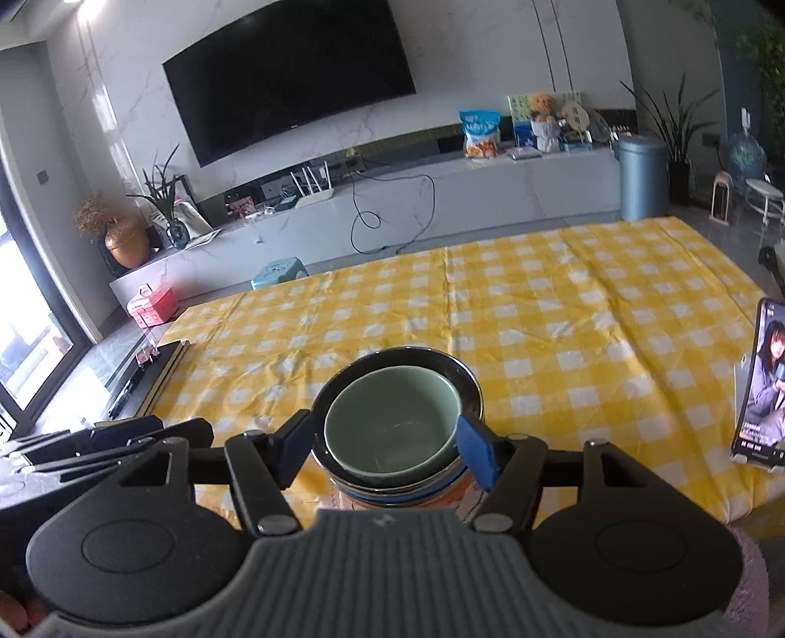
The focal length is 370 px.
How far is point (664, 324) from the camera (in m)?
0.373
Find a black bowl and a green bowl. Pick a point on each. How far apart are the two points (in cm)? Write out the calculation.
Black bowl: at (448, 366), depth: about 27.0 cm
Green bowl: at (391, 424), depth: about 28.1 cm
Offset in the image plane: about 6.2 cm
Depth offset = 28.1 - 27.0 = 1.1 cm
Straight-line distance = sqrt(offset in the image plane^2 + depth offset^2) = sqrt(6.2^2 + 1.1^2) = 6.3 cm
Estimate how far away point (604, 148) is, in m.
1.374
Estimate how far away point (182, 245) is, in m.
1.911
